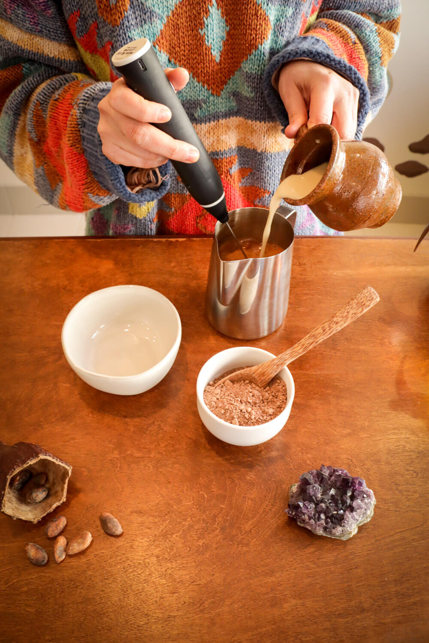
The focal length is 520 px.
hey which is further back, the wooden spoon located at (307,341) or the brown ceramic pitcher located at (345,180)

The wooden spoon sits farther back.

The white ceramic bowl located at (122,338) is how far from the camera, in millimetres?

I'd say 509mm.

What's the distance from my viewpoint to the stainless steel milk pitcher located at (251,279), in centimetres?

Roughly 46.0cm.

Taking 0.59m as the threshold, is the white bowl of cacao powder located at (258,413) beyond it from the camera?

No.

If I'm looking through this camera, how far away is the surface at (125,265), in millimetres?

It's 587mm away.

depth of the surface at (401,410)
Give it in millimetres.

Somewhere near 467mm.

